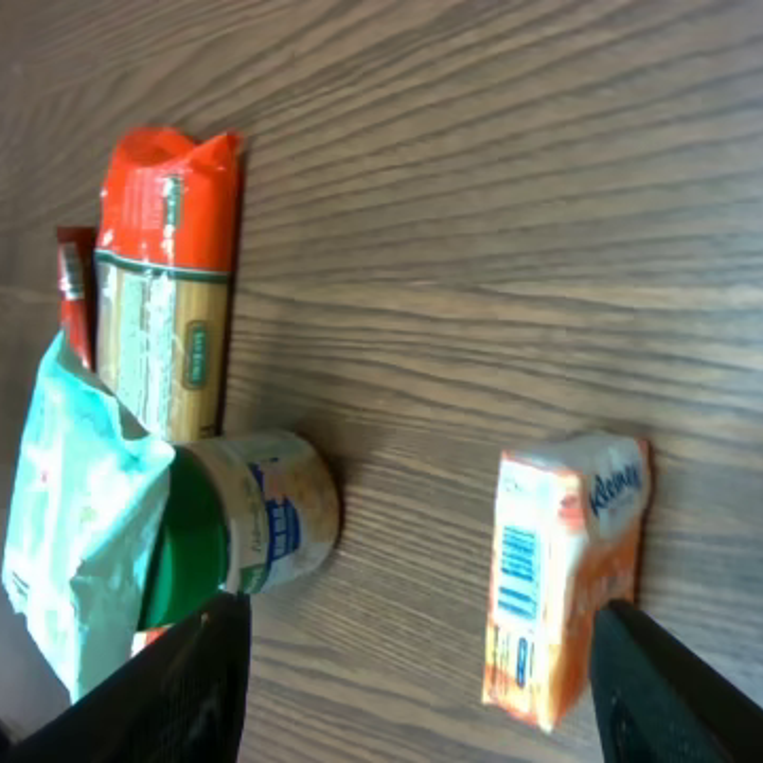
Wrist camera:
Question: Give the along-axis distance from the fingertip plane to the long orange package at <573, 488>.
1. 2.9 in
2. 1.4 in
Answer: 1.

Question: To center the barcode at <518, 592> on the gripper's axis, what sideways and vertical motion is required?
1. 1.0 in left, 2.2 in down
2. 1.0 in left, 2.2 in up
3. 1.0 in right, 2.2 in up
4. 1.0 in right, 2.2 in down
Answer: 4.

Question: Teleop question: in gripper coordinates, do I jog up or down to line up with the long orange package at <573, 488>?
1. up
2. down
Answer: 2.

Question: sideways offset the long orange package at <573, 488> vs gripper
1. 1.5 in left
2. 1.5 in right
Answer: 2.

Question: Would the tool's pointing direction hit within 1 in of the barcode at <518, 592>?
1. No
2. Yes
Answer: 1.

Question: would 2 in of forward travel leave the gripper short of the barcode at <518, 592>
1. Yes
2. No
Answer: 1.

